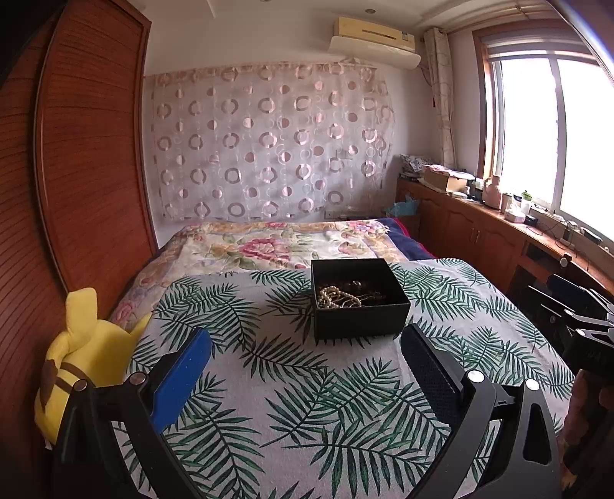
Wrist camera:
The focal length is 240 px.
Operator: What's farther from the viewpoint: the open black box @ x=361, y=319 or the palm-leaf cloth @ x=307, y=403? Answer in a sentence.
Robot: Checking the open black box @ x=361, y=319 against the palm-leaf cloth @ x=307, y=403, the farther from the camera turns out to be the open black box.
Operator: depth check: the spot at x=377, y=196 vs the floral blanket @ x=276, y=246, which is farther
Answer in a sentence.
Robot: As for the spot at x=377, y=196 and the floral blanket @ x=276, y=246, the farther away is the spot at x=377, y=196.
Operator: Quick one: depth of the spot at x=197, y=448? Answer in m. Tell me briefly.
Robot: The depth of the spot at x=197, y=448 is 0.17 metres.
